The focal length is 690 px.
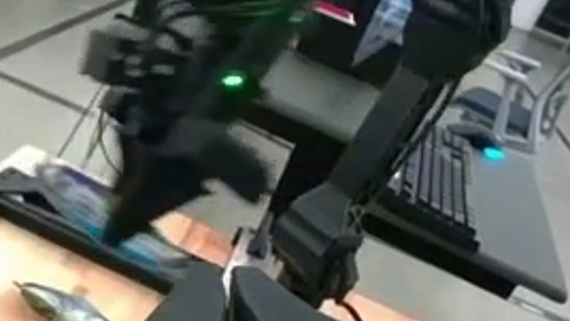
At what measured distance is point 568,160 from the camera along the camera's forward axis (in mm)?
4886

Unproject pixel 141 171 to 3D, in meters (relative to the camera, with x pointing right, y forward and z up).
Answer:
(-0.094, 0.440, -0.007)

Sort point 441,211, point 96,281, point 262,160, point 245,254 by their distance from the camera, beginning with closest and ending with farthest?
point 262,160
point 96,281
point 245,254
point 441,211

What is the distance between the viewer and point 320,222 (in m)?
0.711

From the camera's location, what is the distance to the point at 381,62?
1.279 meters

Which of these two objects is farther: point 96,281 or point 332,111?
point 332,111

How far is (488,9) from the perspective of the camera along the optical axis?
0.648m

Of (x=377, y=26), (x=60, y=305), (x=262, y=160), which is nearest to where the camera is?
(x=262, y=160)

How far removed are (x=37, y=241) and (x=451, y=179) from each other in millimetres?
698

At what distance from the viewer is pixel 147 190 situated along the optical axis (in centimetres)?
44.5

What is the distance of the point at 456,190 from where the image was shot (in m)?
1.149

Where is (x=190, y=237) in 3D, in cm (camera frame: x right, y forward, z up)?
(-12.3, 87.5, -9.8)

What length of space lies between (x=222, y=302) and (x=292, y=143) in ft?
3.175

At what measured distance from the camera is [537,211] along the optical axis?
1.269 meters

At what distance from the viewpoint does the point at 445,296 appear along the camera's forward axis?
275.7 cm

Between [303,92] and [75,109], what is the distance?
6.936 ft

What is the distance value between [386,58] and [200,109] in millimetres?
882

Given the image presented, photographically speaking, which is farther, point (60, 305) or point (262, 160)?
point (60, 305)

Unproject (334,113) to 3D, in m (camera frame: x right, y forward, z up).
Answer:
(0.071, 1.085, 0.071)

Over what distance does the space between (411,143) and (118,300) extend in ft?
1.129

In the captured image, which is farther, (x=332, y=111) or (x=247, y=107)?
(x=332, y=111)

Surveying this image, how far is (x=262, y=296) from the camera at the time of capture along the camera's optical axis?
0.093 metres

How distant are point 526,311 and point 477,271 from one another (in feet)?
6.724
